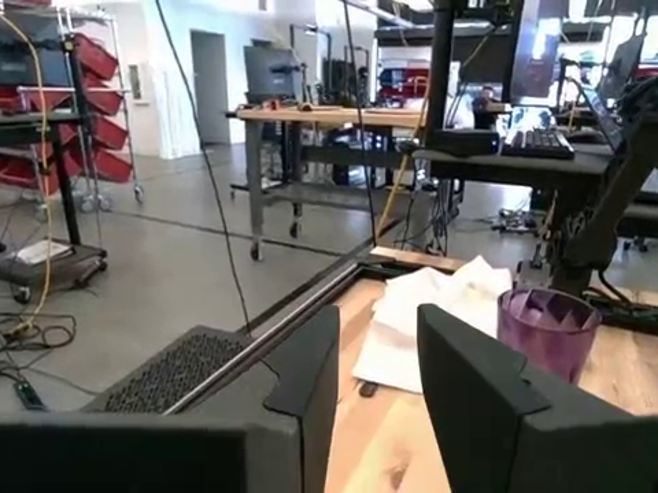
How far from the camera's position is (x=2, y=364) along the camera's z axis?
192.5 centimetres

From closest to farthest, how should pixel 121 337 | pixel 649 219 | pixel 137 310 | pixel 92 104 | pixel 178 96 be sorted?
1. pixel 649 219
2. pixel 121 337
3. pixel 137 310
4. pixel 92 104
5. pixel 178 96

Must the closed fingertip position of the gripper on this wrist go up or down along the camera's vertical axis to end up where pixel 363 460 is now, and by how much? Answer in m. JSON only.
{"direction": "down", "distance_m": 0.195}

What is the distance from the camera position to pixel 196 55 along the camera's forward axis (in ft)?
18.90

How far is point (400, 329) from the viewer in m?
0.61

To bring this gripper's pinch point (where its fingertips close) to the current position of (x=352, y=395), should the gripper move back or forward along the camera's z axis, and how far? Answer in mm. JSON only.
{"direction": "forward", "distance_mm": 428}

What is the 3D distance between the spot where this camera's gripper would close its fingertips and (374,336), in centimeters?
52.5

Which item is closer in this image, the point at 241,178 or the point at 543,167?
the point at 543,167

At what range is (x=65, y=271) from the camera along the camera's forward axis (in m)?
2.67

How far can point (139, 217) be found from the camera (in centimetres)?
405.2

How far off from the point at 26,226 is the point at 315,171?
228.6 centimetres

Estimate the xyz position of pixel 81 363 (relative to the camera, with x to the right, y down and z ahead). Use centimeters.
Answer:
(-108.3, 51.5, 195.6)

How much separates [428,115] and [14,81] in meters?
2.34

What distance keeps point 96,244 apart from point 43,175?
0.61 m

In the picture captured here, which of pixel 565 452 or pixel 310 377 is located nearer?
pixel 565 452

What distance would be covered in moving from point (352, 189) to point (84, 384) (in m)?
2.32

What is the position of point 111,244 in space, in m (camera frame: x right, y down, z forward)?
(-1.638, -0.014, 3.382)

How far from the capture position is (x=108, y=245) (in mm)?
3349

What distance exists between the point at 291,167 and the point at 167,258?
3.981ft

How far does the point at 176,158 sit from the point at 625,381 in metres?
6.00

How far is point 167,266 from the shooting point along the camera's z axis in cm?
300.5

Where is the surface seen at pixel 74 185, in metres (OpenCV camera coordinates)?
(-2.335, -0.560, 4.123)

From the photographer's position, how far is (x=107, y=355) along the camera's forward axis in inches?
79.31

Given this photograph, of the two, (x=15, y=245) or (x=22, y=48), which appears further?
(x=15, y=245)

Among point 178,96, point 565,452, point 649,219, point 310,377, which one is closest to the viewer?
point 565,452

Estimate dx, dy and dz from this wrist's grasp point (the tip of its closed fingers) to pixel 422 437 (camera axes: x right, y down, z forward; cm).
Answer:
(8.8, 18.5, 36.1)

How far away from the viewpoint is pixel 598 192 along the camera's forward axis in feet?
1.93
